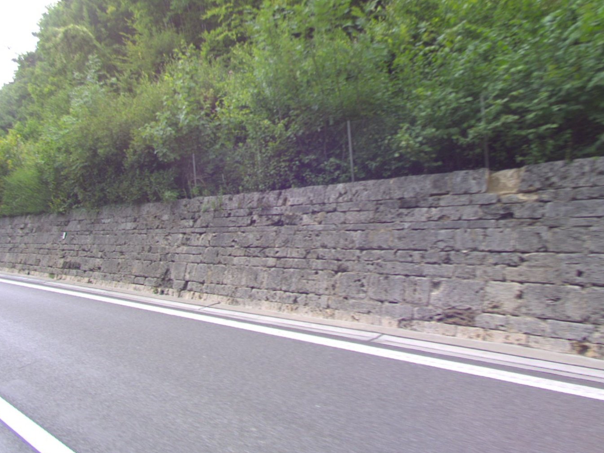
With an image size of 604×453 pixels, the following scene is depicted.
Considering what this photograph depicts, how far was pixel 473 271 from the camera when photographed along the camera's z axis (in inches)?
237

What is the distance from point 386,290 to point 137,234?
7.71m

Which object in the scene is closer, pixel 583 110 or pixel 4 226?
pixel 583 110

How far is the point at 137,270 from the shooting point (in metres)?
11.4

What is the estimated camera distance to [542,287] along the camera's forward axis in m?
5.42

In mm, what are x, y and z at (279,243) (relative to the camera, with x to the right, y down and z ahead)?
(-419, 307, 8443)

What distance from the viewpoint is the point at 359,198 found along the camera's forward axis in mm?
7551

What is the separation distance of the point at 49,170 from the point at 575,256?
53.2 ft

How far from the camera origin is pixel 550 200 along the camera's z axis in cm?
563

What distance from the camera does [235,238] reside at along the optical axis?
30.4 ft

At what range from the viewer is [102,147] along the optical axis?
1235 centimetres

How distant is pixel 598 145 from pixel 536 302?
7.49ft

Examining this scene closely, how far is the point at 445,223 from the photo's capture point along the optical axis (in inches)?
254

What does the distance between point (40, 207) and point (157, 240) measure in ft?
28.3

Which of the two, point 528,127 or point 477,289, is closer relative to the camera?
point 477,289

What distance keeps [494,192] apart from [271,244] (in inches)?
161

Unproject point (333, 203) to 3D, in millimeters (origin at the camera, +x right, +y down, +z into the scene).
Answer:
(548, -399, 7847)

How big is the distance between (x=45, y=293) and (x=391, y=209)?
939cm

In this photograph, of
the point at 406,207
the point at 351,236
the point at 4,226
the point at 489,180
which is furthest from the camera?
the point at 4,226

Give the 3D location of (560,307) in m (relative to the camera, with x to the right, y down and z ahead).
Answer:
(3.02, 0.92, 5.28)

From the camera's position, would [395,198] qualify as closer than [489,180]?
No

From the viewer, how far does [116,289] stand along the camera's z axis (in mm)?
11844

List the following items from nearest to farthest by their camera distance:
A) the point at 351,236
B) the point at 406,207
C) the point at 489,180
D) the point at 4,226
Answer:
the point at 489,180 → the point at 406,207 → the point at 351,236 → the point at 4,226
